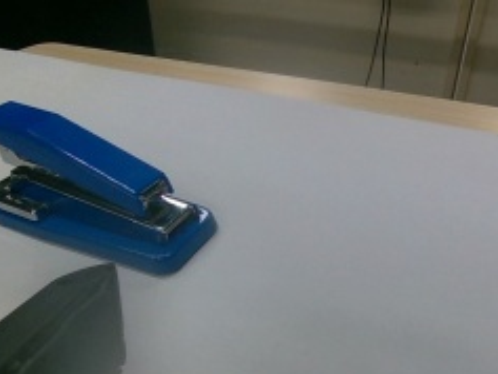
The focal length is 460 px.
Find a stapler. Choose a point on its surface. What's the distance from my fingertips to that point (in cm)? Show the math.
Where the fingertips would meet: at (323, 278), depth ~ 11.2 cm
Stapler: at (83, 194), depth ~ 24.0 cm
Ahead = object depth - fingertip depth = 24.0 - 11.2 = 12.8 cm
Right of the fingertips ~ -11.7 cm
Down from the fingertips ~ -3.7 cm
Straight-line distance = sqrt(ahead**2 + right**2 + down**2) = sqrt(12.8**2 + (-11.7)**2 + (-3.7)**2) = 17.7 cm
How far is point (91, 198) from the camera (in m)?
0.238
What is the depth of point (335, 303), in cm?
20.9
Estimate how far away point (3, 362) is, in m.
0.059
